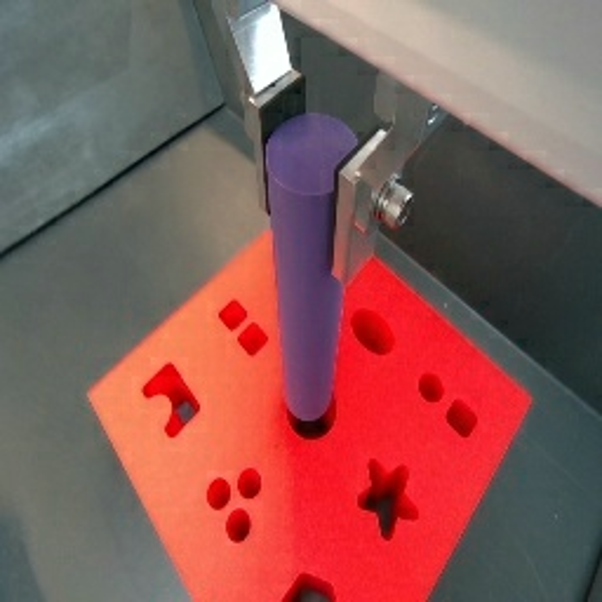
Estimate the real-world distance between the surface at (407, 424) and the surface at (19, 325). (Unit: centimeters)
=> 36
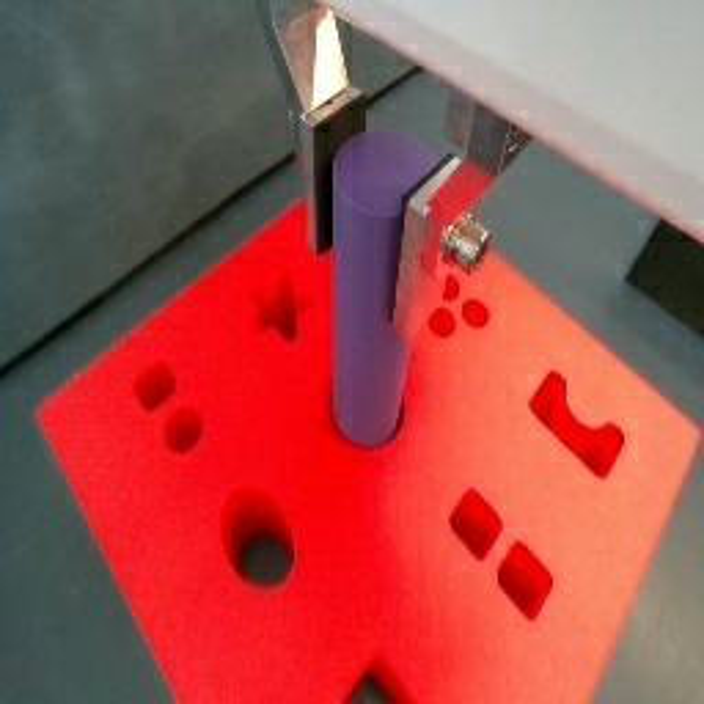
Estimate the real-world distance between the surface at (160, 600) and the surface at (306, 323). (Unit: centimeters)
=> 12
